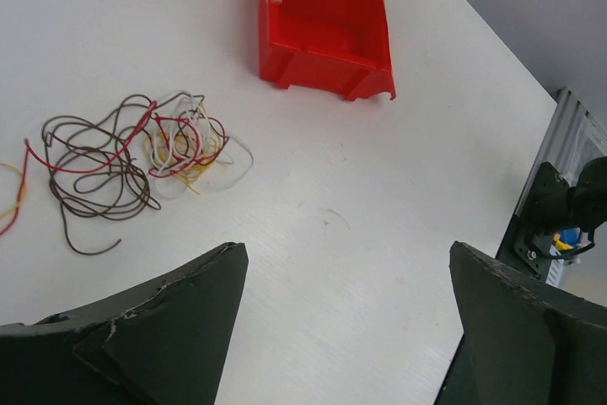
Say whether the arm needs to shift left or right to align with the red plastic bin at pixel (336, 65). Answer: Measured against the claw, the red plastic bin lies left.
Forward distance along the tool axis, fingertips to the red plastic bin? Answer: The remaining forward travel before the fingers are even with the red plastic bin is 29.0 centimetres.
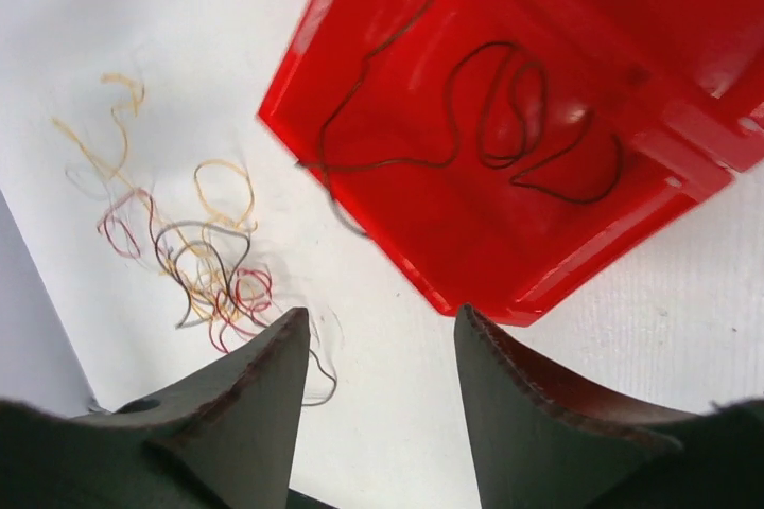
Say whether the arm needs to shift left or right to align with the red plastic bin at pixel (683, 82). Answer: Measured against the claw, the red plastic bin lies right.
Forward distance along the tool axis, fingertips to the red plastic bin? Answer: The remaining forward travel before the fingers are even with the red plastic bin is 5.8 centimetres.
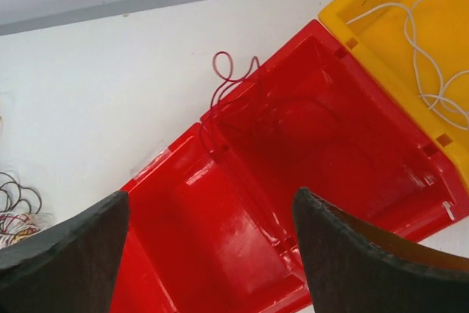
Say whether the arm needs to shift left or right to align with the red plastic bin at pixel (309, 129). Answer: Measured against the claw, the red plastic bin at pixel (309, 129) lies right.
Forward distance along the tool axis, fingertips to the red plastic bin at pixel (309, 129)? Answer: The remaining forward travel before the fingers are even with the red plastic bin at pixel (309, 129) is 13.6 centimetres.
